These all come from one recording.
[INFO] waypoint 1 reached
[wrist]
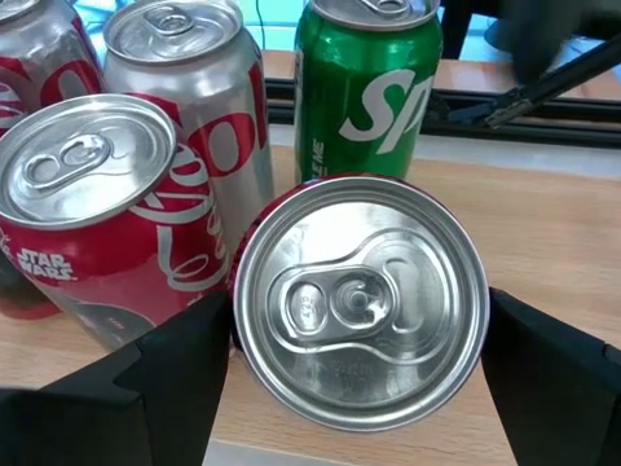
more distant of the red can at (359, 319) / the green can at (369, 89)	green can
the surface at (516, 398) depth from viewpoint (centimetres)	7
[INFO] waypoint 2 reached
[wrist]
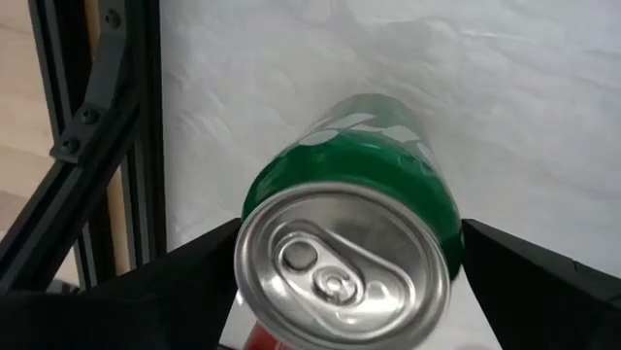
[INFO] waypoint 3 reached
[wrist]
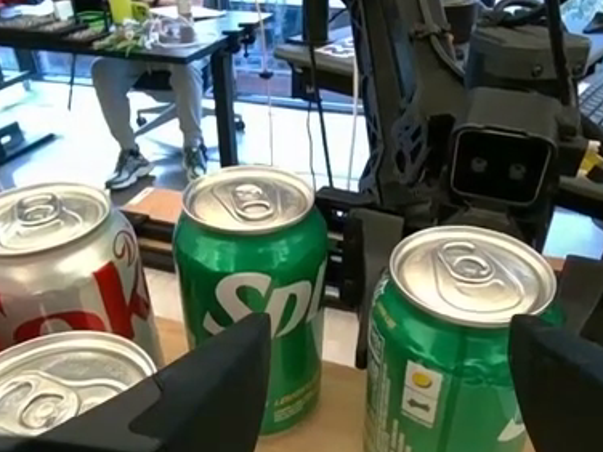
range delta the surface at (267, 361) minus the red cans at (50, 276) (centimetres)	-8
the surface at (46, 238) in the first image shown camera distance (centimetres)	11
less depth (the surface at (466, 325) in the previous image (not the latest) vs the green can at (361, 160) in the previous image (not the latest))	green can at (361, 160) in the previous image (not the latest)
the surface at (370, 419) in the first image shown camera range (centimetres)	9
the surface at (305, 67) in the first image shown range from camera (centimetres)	18
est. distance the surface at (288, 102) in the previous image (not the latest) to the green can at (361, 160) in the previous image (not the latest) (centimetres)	12
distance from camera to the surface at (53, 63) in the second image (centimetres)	19
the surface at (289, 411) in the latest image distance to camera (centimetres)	25
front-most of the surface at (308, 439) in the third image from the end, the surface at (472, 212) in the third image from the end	surface at (308, 439) in the third image from the end
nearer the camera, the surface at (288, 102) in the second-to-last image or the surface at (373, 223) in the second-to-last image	surface at (373, 223) in the second-to-last image
